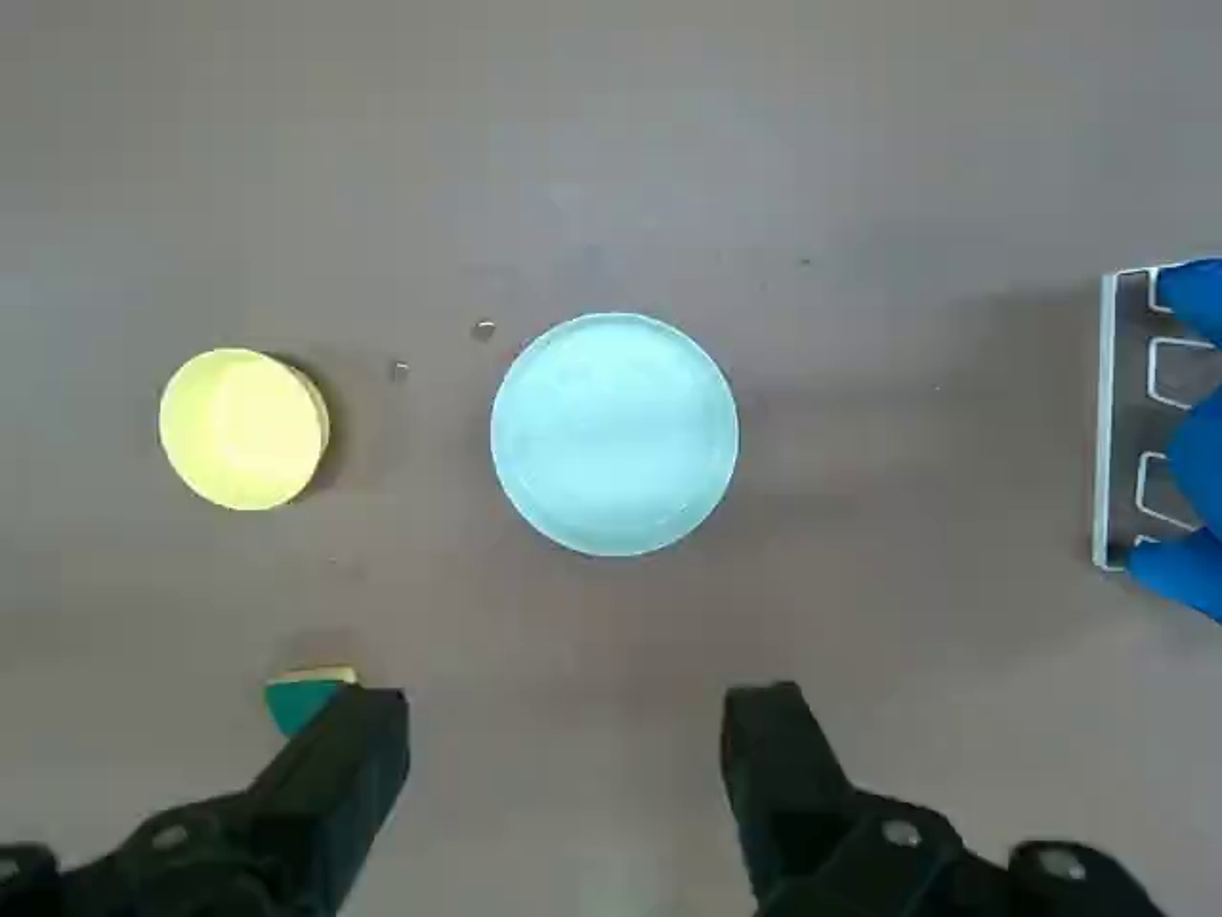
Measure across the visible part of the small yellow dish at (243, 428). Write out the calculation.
True span ≈ 11.4 cm
Edges: (206, 497), (274, 360)
Span in the image = sqrt((274 - 206)^2 + (497 - 360)^2) = 153 px
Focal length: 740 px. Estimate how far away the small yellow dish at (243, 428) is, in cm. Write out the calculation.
Depth = focal length * true span / span in the image = 740 * 11.4 / 153 = 55.1 cm
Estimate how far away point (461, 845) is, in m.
0.65
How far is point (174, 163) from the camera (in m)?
0.53
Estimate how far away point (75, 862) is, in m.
0.67
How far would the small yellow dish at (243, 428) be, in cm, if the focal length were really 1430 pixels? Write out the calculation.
Depth = focal length * true span / span in the image = 1430 * 11.4 / 153 = 106.5 cm
